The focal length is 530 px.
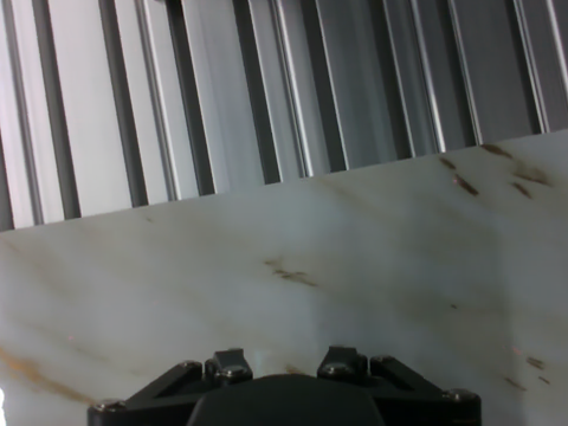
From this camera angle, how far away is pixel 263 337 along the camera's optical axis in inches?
12.26

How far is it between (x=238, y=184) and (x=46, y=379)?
0.514 ft

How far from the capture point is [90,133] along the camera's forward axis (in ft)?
1.048

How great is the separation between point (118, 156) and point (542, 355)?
10.72 inches

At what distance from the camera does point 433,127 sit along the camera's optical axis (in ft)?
1.033

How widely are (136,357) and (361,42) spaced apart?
228 millimetres

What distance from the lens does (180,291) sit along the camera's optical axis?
12.31 inches

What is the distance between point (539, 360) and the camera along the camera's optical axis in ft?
1.007

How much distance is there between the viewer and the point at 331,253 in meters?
0.312

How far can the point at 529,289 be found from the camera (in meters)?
0.308

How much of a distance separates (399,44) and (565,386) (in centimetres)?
22.1

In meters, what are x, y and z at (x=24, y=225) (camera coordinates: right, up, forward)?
(-0.152, -0.007, 0.317)

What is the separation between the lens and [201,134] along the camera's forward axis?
318 millimetres

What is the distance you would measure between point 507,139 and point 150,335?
0.781 ft

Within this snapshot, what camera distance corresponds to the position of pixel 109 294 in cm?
31.3

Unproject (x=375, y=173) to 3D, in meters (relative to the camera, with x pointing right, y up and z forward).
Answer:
(0.054, 0.023, 0.313)

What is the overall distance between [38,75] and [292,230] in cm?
17.7

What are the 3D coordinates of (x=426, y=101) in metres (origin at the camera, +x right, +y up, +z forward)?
(0.085, 0.066, 0.316)
